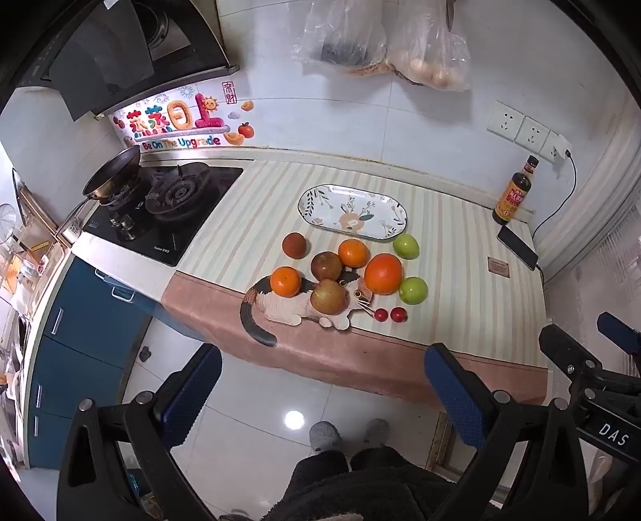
(1) Estimate how far the spot at pixel 360,89 lies from the oval plate near 317,211 in the physical scene.
Solution: 35.2 cm.
(2) Estimate the camera's range to the spot at pixel 466,147.
Solution: 53.0 cm.
(3) Give the depth of the spot at pixel 525,226 relative to the camera.
Solution: 61.3 cm.
(4) Can you tell how far the tabletop near 461,249 is from the camera?
Solution: 57.2 cm.
(5) Could you estimate how far the bright green apple near 414,289 is from the camera?
Solution: 46.7 cm.
